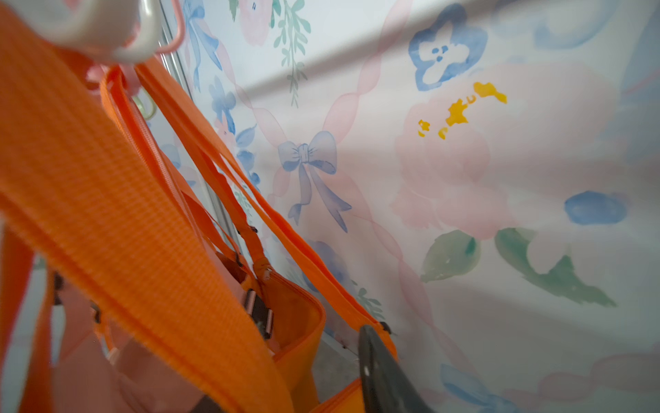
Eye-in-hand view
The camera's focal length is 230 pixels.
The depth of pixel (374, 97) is 271 millimetres.
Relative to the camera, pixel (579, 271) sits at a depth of 194 millimetres.
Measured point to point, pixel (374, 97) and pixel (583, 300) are 264 millimetres apart.
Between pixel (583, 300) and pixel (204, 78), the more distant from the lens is pixel (204, 78).
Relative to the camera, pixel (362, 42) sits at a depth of 259 millimetres.
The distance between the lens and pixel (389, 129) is 271 millimetres.
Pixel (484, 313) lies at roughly 263 millimetres from the camera.
